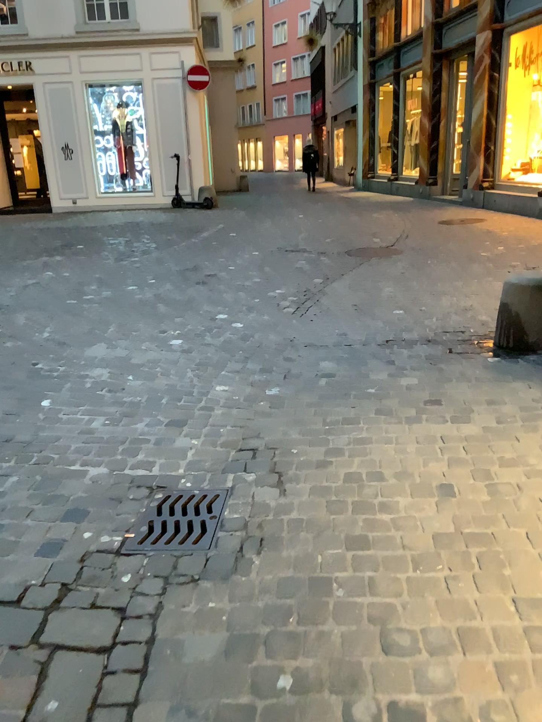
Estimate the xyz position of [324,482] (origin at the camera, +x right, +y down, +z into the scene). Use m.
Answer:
(0.22, 0.51, 2.35)

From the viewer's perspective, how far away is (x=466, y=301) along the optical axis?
4742 mm

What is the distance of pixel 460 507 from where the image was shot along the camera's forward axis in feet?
6.90

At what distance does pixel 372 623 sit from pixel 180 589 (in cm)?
59

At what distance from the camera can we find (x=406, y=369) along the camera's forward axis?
3422mm

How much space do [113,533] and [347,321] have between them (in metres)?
2.75

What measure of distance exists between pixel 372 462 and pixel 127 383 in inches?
64.2

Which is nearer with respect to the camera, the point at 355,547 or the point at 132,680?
the point at 132,680

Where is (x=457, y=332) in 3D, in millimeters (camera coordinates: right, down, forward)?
(1253, -136, 3998)

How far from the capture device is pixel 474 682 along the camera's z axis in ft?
4.71

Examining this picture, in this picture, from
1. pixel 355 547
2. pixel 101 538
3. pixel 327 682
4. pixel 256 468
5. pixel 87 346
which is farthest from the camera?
pixel 87 346

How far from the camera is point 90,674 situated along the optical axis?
1553 mm

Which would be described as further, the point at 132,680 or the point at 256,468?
the point at 256,468

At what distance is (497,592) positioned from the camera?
1692 mm

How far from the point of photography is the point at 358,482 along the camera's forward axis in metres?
2.33

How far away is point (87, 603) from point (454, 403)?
191 centimetres

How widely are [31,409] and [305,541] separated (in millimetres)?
1835

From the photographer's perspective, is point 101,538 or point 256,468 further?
point 256,468

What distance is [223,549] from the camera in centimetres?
201

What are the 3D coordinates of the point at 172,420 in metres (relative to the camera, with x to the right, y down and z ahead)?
(-0.49, 0.34, 3.00)

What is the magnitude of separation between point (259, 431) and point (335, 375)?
0.78 meters

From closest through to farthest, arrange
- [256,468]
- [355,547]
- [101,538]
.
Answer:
[355,547] < [101,538] < [256,468]

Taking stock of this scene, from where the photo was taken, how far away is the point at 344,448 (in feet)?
8.54
